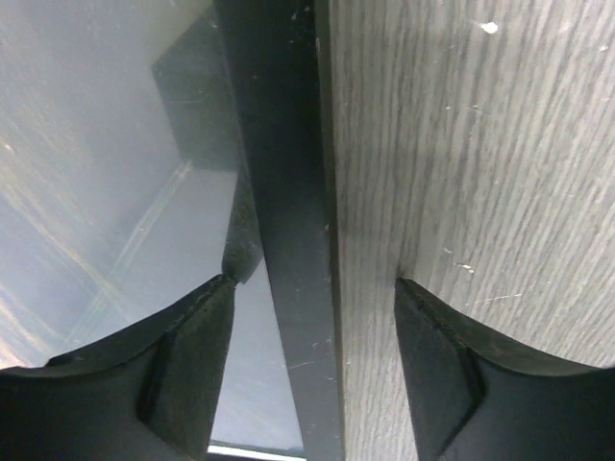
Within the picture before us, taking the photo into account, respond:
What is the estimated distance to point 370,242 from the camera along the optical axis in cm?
14.0

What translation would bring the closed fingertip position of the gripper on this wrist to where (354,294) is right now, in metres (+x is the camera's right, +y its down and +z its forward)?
(0.016, 0.006, 0.009)

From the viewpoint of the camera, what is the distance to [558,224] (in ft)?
0.40

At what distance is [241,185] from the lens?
0.405 feet

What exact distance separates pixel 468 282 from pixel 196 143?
0.10m

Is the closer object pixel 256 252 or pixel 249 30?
pixel 249 30

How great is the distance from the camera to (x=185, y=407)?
0.10 meters

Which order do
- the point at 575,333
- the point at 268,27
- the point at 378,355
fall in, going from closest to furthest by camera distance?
the point at 268,27, the point at 575,333, the point at 378,355

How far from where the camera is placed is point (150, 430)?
0.255 feet

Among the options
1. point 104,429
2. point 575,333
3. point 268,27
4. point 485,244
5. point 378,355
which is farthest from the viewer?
point 378,355

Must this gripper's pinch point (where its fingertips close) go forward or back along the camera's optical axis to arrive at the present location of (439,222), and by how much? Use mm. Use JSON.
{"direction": "back", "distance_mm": 20}

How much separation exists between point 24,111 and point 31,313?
0.11m

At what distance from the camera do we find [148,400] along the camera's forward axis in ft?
0.25

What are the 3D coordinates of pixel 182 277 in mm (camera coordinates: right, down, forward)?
(-46, 17, 154)

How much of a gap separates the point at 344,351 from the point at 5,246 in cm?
14.1

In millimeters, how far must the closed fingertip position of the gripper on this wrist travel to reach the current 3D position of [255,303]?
26

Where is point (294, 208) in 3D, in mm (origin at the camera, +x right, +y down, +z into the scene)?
(-4, -6, 119)

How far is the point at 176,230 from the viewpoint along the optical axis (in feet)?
0.46

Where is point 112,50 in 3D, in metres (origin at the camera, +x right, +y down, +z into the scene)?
(-0.049, -0.045, 0.106)

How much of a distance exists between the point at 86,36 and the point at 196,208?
0.177 ft

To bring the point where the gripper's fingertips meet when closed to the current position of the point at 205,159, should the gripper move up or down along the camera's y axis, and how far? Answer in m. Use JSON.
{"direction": "up", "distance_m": 0.039}

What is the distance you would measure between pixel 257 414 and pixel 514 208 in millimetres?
169

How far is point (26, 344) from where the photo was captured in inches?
8.18

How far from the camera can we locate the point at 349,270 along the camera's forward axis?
150 mm

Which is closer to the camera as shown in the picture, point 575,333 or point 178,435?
point 178,435

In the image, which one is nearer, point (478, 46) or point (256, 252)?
point (478, 46)

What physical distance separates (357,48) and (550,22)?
0.140 feet
